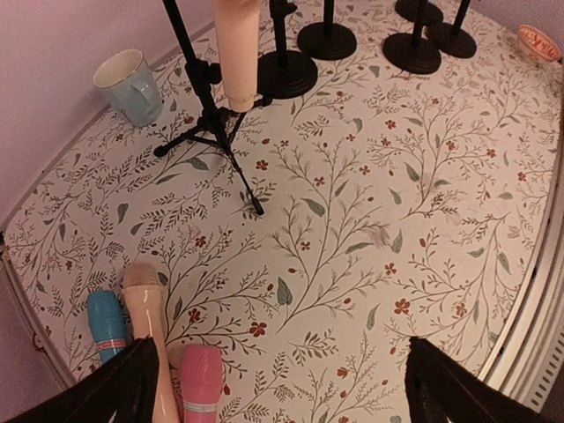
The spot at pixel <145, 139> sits 437 mm from the camera.
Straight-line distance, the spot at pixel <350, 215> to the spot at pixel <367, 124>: 146 mm.
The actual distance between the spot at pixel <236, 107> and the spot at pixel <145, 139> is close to 238 mm.
